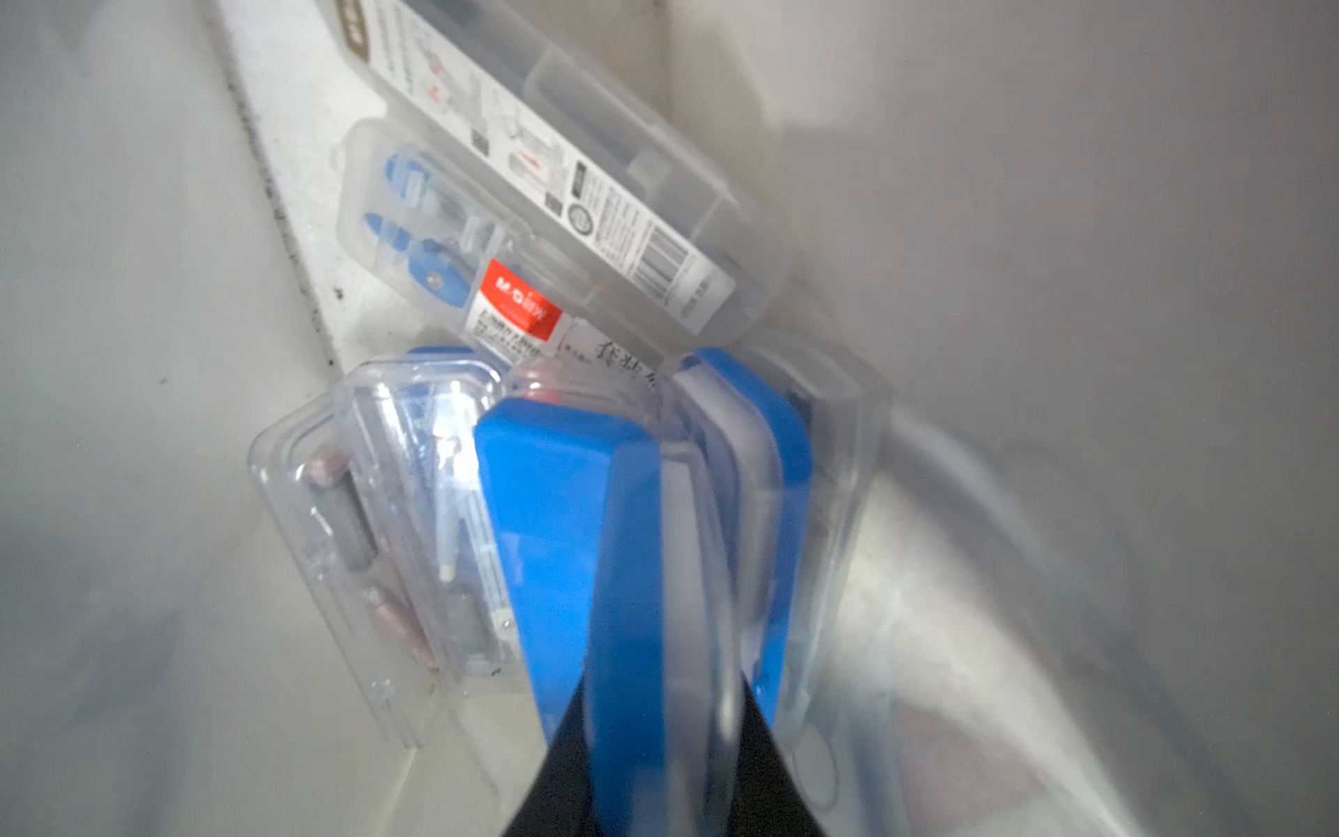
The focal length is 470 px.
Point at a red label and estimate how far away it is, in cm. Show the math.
Pixel: (513, 298)
Opposite edges: (485, 277), (553, 329)
Size in pixels = sqrt((553 - 485)**2 + (329 - 277)**2) = 86 px
Physical size ~ 2.3 cm
Distance = focal length * physical size / size in pixels = 470 * 2.3 / 86 = 12.6 cm
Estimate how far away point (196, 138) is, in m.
0.115
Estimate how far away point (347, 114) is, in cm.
12.1
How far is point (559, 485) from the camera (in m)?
0.111
